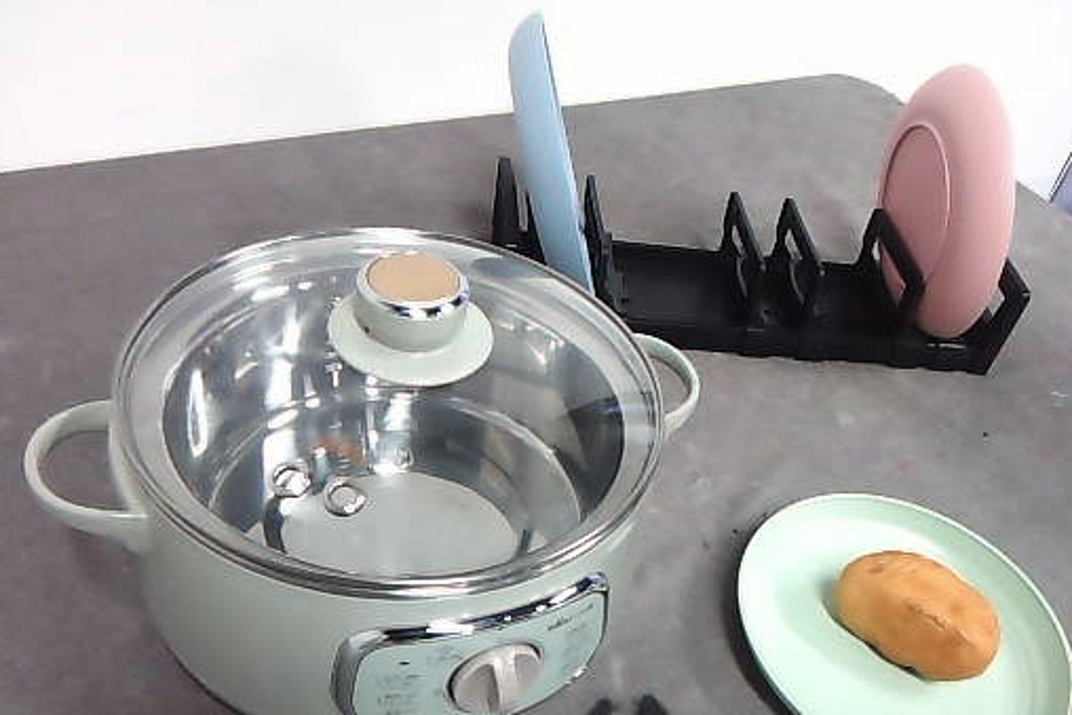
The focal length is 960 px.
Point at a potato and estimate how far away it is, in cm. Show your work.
Location: (919, 614)
Edges: (839, 574), (996, 653)
Apparent span = sqrt((996 - 839)^2 + (653 - 574)^2) = 176 px
Actual span: about 9.5 cm
Depth = focal length * actual span / apparent span = 960 * 9.5 / 176 = 51.8 cm
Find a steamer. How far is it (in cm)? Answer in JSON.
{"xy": [233, 623], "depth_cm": 38.8}
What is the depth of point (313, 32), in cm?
79.9
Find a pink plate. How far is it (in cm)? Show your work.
Location: (946, 197)
Edges: (934, 335), (959, 66)
Apparent span = sqrt((959 - 934)^2 + (335 - 66)^2) = 270 px
Actual span: about 19.1 cm
Depth = focal length * actual span / apparent span = 960 * 19.1 / 270 = 67.9 cm
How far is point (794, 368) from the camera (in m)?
0.752
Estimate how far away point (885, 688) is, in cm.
55.0
